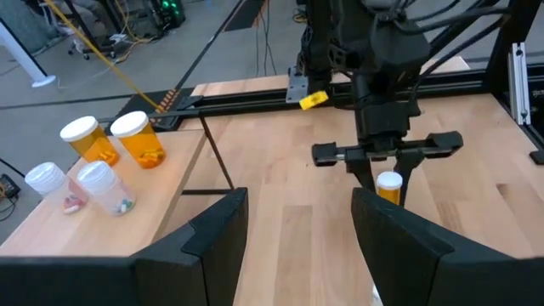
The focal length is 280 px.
If this photo were printed on thin paper, held up to a light and viewed from the back, on which side would the small orange bottle @ (131, 127) be: left or right?
right
Is the white cap @ (80, 127)'s pixel x-coordinate greater than half the image width?
no
If the photo is rotated 90 degrees clockwise, which ends up farther left: the white cap @ (80, 127) or the white bottle @ (57, 188)?
the white bottle
